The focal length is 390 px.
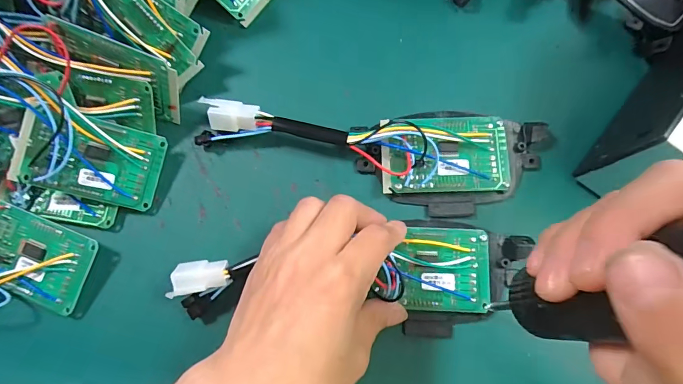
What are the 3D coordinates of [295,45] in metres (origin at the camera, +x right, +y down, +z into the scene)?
(-0.034, -0.107, 0.285)

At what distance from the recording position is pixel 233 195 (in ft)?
0.84

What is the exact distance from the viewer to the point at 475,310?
0.23 metres

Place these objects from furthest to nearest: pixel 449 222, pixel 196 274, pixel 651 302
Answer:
pixel 449 222 > pixel 196 274 > pixel 651 302

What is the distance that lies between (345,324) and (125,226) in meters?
0.17

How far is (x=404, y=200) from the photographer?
250mm

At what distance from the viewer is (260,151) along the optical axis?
262 mm

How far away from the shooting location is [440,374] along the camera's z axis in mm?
234

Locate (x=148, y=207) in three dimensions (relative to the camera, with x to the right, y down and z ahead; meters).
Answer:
(-0.125, 0.010, 0.252)

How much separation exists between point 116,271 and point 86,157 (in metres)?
0.07

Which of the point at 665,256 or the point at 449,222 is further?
the point at 449,222

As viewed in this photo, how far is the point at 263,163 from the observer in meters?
0.26

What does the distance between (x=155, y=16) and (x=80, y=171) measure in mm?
105

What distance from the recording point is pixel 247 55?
275 millimetres

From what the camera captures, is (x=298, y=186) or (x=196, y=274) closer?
(x=196, y=274)

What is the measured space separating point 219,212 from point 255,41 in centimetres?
12.5

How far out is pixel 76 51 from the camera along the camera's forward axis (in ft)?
0.77

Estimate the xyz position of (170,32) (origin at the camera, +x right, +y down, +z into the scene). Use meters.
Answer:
(-0.107, -0.100, 0.243)

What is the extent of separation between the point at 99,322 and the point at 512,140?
0.938ft

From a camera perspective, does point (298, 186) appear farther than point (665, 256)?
Yes

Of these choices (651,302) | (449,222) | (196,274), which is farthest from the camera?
(449,222)

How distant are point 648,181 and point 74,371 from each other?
11.91 inches

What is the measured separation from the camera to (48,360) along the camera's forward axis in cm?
23.7
